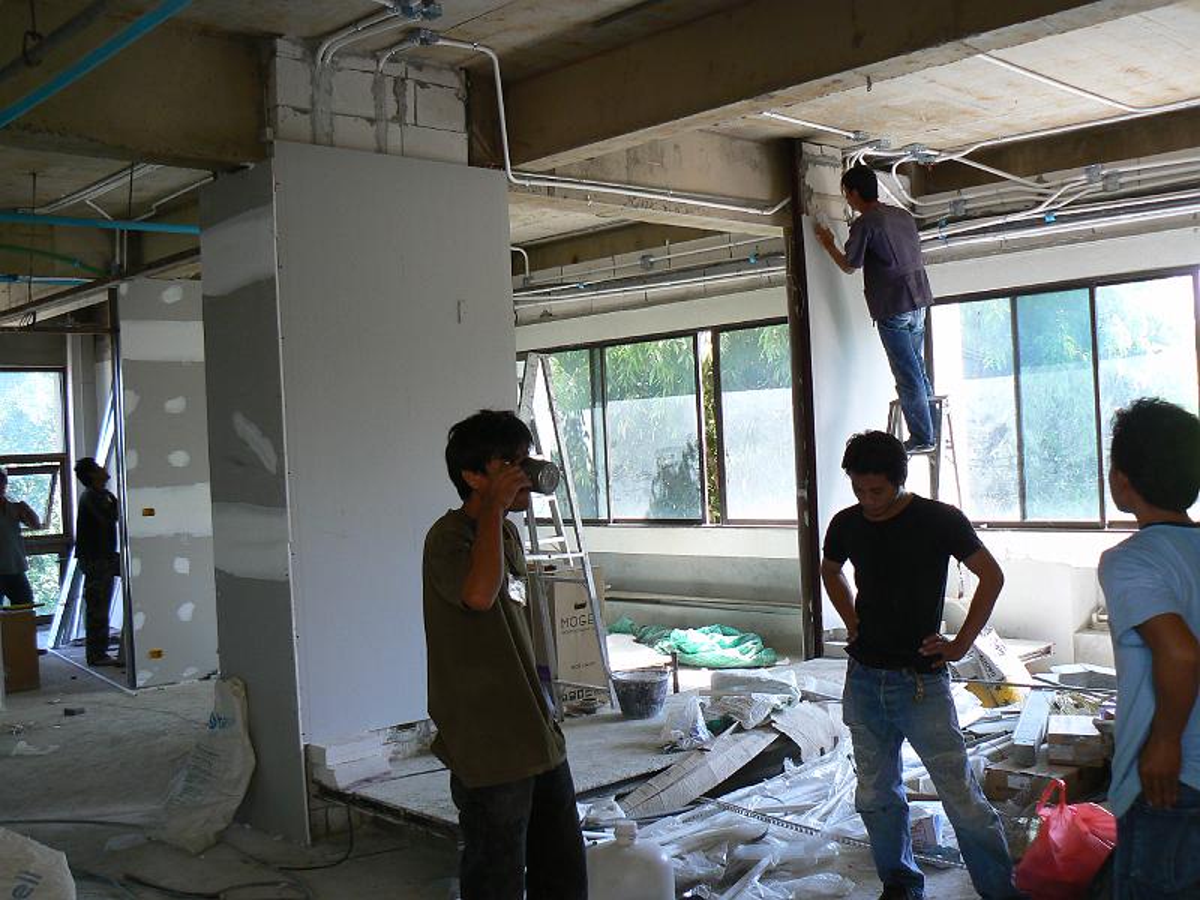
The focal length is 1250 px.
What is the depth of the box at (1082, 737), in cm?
515.0
